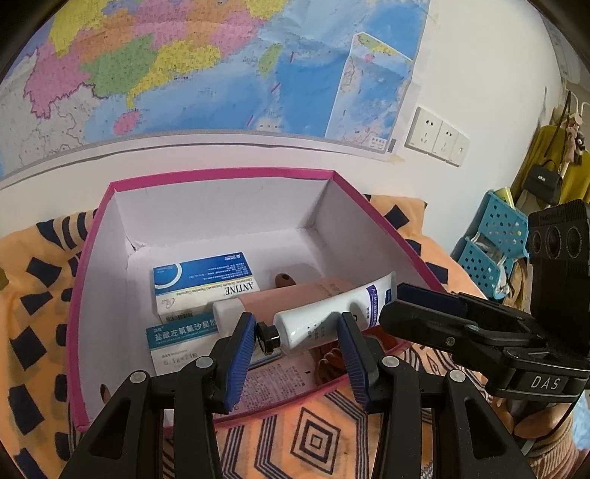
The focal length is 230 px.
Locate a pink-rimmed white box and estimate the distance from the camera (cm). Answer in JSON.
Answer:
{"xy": [109, 228], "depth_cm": 18.1}

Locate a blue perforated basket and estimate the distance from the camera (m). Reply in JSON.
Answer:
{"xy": [495, 239], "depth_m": 0.637}

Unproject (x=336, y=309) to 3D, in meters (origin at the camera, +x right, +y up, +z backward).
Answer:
(0.023, -0.039, -0.123)

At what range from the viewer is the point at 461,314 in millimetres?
129

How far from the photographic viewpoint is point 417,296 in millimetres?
146

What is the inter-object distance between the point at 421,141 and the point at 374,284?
38.6cm

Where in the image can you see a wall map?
(184, 62)

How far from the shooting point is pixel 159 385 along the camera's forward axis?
59 millimetres

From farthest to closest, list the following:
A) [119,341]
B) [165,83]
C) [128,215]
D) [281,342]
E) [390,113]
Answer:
[390,113]
[128,215]
[165,83]
[119,341]
[281,342]

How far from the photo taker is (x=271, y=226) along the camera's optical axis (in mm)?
341

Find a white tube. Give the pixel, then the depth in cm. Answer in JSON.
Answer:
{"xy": [326, 318], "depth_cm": 11.8}

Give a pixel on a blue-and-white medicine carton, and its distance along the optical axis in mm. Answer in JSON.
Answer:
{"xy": [202, 284], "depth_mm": 218}

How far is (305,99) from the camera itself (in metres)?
0.273

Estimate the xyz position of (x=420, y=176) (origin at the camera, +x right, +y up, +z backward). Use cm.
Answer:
(28.1, 14.6, -45.4)

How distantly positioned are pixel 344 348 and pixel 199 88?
0.957 feet

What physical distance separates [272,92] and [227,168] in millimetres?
117

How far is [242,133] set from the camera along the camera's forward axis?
0.274 meters

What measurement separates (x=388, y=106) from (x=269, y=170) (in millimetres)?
236

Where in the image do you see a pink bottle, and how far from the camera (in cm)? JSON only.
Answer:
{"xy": [296, 299], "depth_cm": 21.4}

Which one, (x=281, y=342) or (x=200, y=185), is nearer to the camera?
(x=281, y=342)

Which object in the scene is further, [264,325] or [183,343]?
[183,343]

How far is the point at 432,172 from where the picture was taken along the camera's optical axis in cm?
45.8

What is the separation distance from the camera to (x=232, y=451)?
0.409 ft
